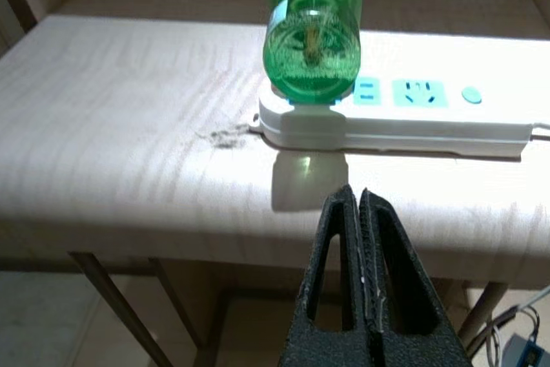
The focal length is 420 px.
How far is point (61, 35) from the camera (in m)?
0.382
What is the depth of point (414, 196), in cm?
26.1
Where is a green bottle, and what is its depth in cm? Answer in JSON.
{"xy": [312, 37], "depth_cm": 17.6}
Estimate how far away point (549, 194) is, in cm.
26.3
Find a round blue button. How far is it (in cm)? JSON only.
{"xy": [470, 92], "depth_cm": 27.0}
